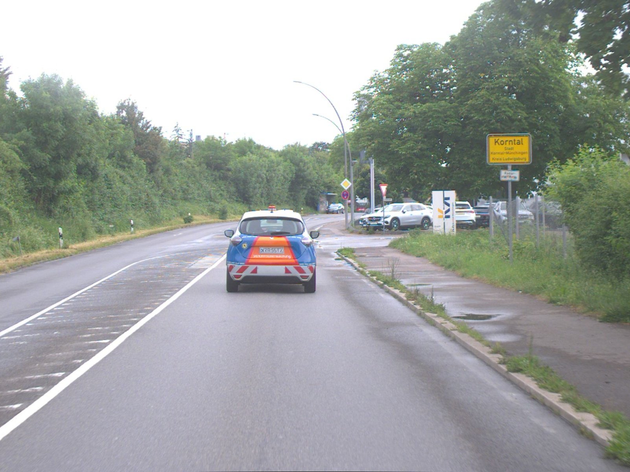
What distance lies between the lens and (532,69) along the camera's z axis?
53.2 meters

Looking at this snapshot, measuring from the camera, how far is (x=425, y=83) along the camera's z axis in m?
56.9

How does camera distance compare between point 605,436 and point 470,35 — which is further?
point 470,35

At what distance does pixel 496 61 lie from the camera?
178 feet

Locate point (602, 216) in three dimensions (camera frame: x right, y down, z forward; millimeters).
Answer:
(5160, -353, 24281)

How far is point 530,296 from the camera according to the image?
75.2 feet

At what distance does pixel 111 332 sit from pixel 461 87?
41.1 meters

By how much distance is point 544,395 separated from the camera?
1112 centimetres

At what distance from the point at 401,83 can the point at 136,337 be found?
41.4 m

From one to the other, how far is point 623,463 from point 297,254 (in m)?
16.5

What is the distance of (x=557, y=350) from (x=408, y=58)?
1816 inches

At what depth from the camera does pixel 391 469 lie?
8253 millimetres

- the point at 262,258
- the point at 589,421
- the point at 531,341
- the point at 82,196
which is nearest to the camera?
the point at 589,421

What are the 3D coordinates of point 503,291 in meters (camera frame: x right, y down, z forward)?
(3.40, 1.00, 24.42)

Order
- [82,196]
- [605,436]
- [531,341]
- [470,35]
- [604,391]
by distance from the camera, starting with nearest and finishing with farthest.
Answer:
[605,436] < [604,391] < [531,341] < [470,35] < [82,196]

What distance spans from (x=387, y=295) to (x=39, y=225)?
38410 mm

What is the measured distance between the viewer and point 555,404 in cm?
1059

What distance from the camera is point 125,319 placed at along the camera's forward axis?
1926cm

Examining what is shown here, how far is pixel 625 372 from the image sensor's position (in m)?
12.3

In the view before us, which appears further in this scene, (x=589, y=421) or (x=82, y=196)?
(x=82, y=196)

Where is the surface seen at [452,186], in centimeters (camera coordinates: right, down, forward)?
(606, -216, 5958)

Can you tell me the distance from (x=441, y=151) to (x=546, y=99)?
4.64 meters

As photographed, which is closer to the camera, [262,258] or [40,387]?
[40,387]
